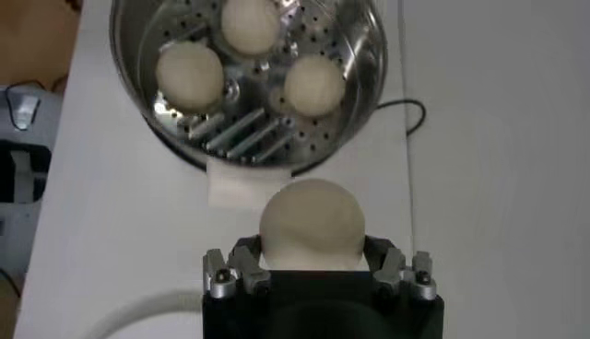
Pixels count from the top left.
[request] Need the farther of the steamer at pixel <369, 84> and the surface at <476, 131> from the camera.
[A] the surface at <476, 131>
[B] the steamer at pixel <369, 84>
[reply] A
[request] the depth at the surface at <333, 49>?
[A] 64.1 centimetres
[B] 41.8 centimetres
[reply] B
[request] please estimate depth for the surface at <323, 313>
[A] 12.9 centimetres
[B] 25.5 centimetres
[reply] A
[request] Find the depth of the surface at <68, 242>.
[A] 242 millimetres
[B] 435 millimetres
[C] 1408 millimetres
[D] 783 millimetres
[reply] B
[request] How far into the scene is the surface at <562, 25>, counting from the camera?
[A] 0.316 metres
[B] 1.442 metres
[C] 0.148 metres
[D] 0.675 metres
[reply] A
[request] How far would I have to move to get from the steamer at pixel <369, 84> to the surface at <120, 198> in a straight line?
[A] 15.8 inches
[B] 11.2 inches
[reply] A
